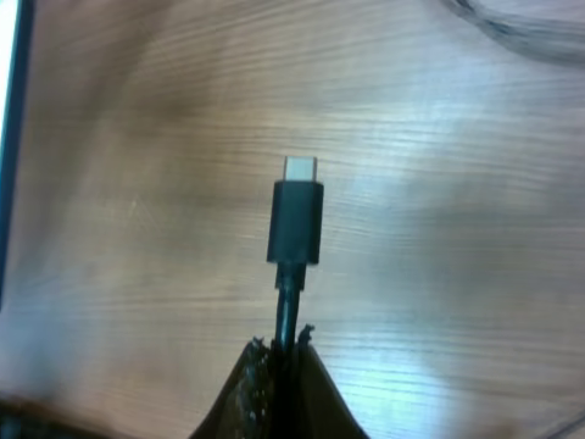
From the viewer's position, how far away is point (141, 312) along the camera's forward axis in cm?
41.9

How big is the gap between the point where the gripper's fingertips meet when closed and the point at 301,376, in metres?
0.022

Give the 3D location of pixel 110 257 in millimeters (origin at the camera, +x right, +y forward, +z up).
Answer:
(-195, 422, -41)

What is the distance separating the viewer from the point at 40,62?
413 millimetres

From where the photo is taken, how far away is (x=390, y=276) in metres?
0.326

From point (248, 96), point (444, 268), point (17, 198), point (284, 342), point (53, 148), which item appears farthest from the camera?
point (17, 198)

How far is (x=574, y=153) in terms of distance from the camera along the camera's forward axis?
271mm

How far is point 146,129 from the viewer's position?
382 millimetres

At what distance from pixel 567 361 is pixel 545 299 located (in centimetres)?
5.0

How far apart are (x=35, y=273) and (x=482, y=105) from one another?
0.498m

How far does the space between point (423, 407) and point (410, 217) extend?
163 millimetres

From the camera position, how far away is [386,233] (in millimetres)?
321

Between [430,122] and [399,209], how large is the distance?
7.0cm

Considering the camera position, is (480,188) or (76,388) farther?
(76,388)

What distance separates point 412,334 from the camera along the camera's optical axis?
1.076ft

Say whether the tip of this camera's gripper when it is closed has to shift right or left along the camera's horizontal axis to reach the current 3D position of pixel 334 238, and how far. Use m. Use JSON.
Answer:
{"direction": "right", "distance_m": 0.037}

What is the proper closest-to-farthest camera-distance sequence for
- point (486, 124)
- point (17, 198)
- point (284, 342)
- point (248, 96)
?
point (284, 342) → point (486, 124) → point (248, 96) → point (17, 198)

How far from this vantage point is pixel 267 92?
33.6cm

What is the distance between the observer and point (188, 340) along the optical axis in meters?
0.404

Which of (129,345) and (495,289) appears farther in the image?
(129,345)

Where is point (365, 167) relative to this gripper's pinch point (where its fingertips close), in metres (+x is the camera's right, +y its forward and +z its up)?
(0.059, 0.224, 0.076)

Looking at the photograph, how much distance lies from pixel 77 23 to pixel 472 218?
1.352 ft

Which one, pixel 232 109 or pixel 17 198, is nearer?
pixel 232 109

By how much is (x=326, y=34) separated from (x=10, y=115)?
232mm

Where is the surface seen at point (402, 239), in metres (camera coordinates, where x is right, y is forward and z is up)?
(0.089, 0.318, -0.016)

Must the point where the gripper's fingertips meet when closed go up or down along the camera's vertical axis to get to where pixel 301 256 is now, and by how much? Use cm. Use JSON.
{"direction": "up", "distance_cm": 2.6}

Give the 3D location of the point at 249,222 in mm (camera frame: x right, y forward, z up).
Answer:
(-39, 361, -3)
